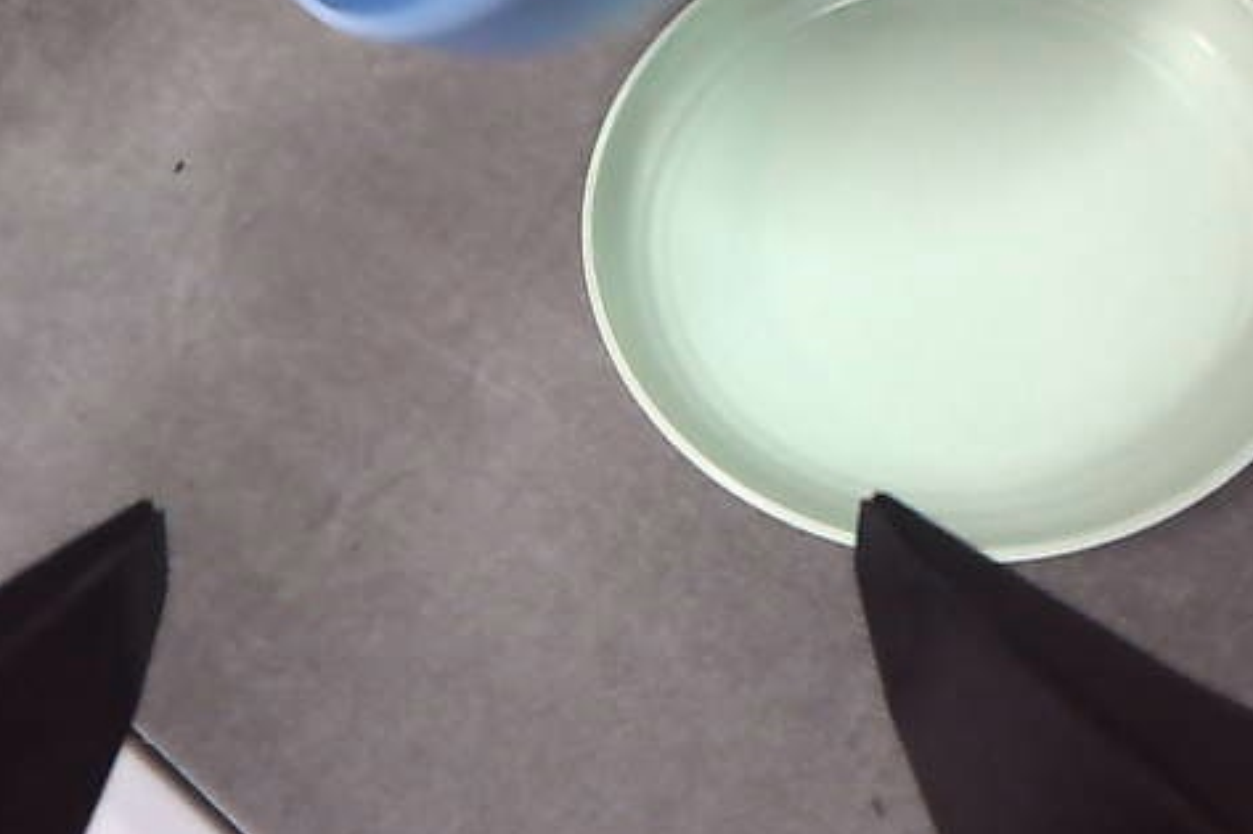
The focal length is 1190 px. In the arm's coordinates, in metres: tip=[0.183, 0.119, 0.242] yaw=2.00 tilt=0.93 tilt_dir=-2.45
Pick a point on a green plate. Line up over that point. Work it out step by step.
Green plate: pixel (962, 189)
Spot straight below the gripper: (796, 771)
Offset right in the picture: about 0.067 m
Offset up in the picture: about 0.154 m
Picture right, in the arm's axes = (cos(yaw), sin(yaw)) = (cos(2.00), sin(2.00)) = (-0.416, 0.909)
Picture up, in the arm's axes = (-sin(yaw), cos(yaw)) = (-0.909, -0.416)
Move = offset right * picture right + offset up * picture up = 0.067 * (-0.416, 0.909) + 0.154 * (-0.909, -0.416) = (-0.168, -0.003) m
New position = tip + move = (0.183, 0.119) + (-0.168, -0.003) = (0.015, 0.116) m
Distance to move = sqrt((-0.168)^2 + (-0.003)^2) = 0.168 m
Lined up already (within 0.02 m)? 0.168 >= 0.02, so no
